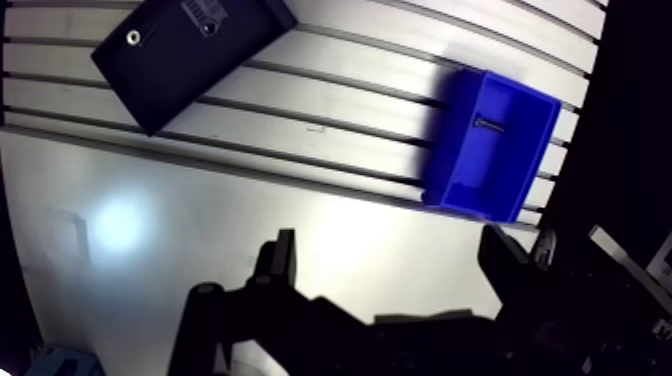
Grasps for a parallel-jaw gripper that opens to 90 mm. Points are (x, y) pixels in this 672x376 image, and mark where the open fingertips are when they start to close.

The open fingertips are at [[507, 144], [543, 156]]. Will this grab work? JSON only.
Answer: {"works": true}

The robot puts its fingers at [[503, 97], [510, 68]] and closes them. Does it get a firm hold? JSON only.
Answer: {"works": true}

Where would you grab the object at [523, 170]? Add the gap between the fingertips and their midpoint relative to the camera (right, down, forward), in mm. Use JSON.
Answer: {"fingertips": [[435, 127], [473, 140]], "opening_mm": 48, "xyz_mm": [143, -62, 391]}

